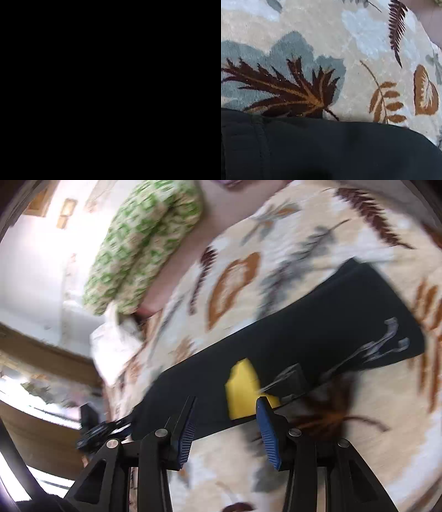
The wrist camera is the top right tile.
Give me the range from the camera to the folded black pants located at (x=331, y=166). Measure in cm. 13.7 cm
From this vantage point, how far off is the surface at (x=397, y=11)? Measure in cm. 45.6 cm
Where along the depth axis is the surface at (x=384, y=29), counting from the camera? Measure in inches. 14.0 in
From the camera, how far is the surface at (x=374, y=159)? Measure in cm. 17.4 cm
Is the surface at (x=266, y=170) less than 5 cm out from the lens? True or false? False
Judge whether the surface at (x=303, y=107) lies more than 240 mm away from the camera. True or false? False
